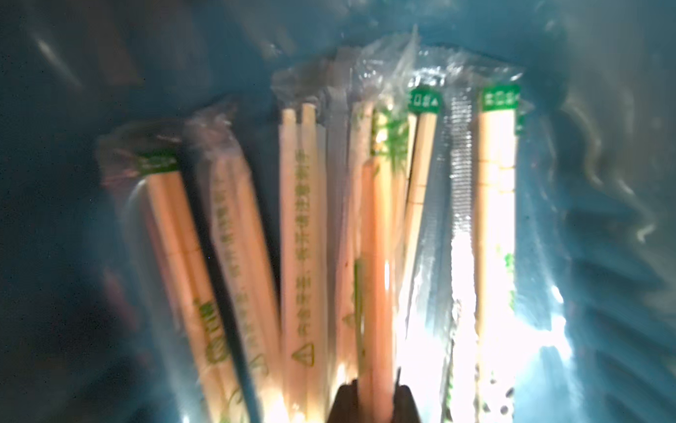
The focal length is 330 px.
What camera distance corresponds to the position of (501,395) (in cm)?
9.7

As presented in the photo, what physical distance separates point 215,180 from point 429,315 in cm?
7.5

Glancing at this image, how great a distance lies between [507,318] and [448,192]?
40 millimetres

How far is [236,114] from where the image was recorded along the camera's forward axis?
97mm

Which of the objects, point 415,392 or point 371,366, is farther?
point 415,392

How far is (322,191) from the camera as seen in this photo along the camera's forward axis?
0.092 meters

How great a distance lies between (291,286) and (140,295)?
50 millimetres

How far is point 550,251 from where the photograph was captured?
3.97 inches

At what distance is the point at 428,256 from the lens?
0.321ft

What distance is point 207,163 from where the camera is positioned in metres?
0.099

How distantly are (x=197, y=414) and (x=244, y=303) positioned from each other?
42 mm

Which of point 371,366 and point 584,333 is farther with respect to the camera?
point 584,333

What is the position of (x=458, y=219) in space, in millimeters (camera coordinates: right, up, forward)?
(36, -2, 94)

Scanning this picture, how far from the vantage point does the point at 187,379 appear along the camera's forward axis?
11.0cm

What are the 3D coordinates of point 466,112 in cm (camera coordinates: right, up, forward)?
(3.6, 2.5, 8.8)

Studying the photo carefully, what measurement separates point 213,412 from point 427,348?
7.0cm

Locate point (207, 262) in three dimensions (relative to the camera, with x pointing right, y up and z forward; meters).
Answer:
(-0.039, -0.015, 0.105)

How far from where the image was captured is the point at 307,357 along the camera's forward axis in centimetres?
9.5

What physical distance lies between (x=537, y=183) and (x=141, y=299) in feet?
0.413

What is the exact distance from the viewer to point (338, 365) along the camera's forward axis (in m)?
0.095
